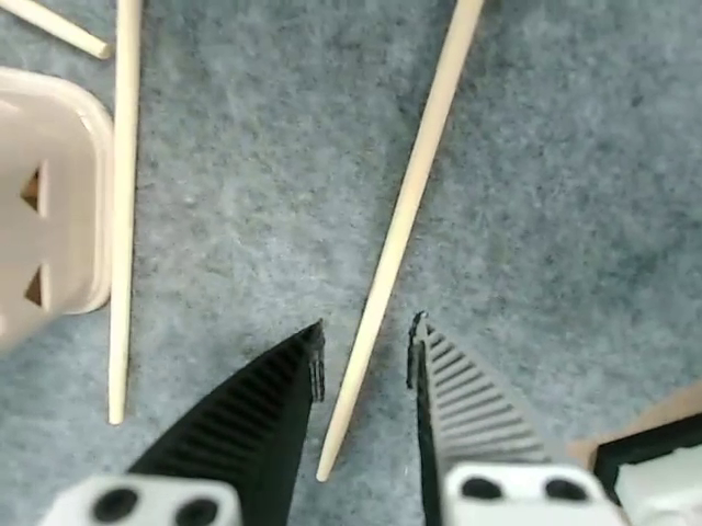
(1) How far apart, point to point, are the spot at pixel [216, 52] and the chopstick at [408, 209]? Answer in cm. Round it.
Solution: Approximately 6 centimeters.
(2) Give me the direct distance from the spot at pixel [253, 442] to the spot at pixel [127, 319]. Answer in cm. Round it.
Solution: Approximately 9 centimeters.
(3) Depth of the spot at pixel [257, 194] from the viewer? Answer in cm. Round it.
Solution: Approximately 13 centimeters.
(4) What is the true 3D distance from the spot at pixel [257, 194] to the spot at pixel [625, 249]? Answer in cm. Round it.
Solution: Approximately 10 centimeters.
